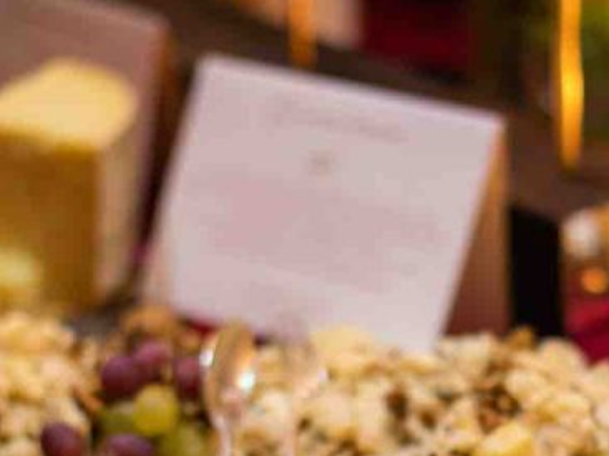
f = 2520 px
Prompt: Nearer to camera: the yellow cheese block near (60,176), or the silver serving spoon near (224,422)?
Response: silver serving spoon

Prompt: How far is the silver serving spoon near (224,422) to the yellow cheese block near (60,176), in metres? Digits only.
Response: 0.33

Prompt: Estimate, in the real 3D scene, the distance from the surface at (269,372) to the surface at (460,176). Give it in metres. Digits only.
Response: 0.18

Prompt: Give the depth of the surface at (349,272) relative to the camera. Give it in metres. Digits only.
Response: 1.51

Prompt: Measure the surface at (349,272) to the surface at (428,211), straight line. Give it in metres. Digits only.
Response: 0.06

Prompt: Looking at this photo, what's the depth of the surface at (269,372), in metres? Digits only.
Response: 1.38

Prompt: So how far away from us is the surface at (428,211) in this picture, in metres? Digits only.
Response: 1.49

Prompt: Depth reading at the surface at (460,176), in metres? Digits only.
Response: 1.48

